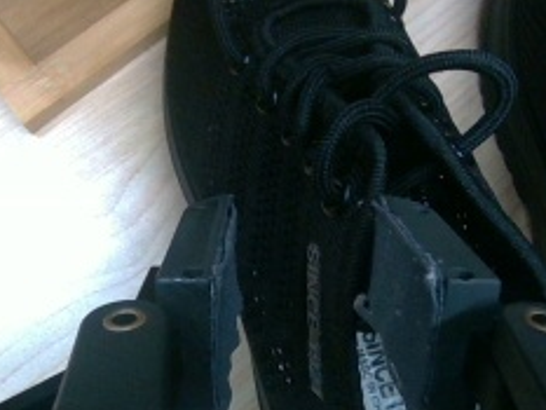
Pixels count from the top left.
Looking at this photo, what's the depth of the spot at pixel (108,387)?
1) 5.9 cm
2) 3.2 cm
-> 1
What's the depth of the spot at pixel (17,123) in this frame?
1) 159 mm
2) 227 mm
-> 2
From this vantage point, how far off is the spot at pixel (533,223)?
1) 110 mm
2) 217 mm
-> 2
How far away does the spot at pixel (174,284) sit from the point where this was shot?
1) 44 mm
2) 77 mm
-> 2
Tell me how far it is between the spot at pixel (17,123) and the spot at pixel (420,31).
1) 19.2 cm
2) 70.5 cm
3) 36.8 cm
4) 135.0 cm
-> 1
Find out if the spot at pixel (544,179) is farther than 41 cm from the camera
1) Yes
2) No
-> 2
